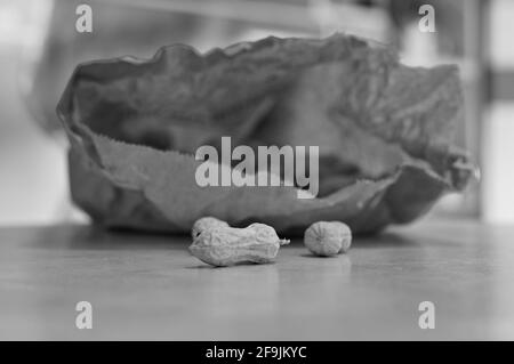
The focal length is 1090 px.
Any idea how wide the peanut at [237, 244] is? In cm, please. 1.5 cm.
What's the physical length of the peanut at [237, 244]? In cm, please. 3.9 cm.
